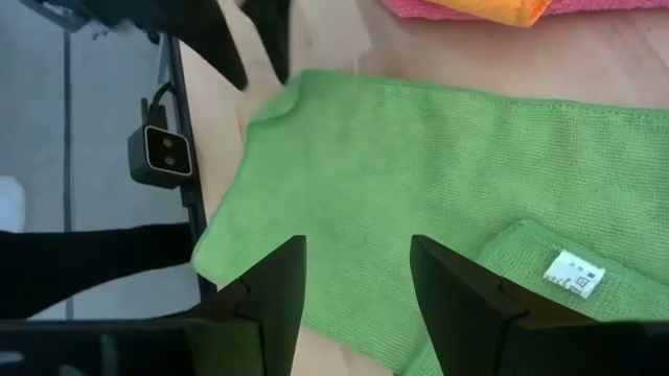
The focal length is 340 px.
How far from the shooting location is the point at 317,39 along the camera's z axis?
0.288m

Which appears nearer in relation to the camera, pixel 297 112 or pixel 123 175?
pixel 297 112

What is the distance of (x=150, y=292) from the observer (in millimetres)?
1423

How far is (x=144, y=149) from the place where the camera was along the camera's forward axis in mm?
285

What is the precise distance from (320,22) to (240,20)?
9.7 cm

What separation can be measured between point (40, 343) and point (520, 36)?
260 millimetres

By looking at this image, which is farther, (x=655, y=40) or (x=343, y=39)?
(x=343, y=39)

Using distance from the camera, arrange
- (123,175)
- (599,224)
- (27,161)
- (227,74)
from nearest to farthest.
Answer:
(599,224) → (227,74) → (123,175) → (27,161)

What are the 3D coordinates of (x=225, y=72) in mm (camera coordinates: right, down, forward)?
(-78, -85, 245)

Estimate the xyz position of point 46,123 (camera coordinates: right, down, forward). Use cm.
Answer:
(-186.0, -43.0, 218.1)

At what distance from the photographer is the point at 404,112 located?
241 millimetres

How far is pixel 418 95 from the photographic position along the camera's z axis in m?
0.238

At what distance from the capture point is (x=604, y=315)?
0.170 meters

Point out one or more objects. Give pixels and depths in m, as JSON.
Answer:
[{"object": "white label", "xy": [573, 274], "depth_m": 0.176}, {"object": "green towel", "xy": [397, 178], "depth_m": 0.234}]

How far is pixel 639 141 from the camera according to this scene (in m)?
0.178

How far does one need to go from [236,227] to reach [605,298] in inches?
9.95

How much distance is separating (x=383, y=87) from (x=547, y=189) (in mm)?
129

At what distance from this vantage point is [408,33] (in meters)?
0.250
